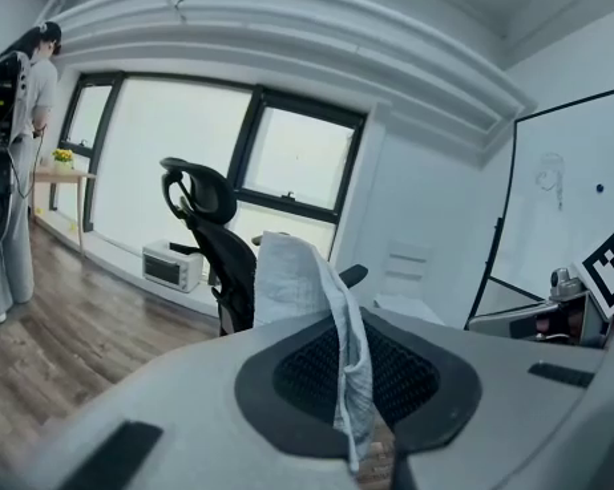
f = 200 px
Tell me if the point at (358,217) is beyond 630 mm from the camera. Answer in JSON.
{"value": true}
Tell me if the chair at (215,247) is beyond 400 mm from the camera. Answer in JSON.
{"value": true}
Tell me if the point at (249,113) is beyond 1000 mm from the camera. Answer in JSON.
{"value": true}
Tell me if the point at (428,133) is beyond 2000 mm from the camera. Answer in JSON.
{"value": false}
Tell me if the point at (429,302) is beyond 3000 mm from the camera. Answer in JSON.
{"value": false}
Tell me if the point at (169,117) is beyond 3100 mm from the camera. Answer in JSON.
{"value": false}
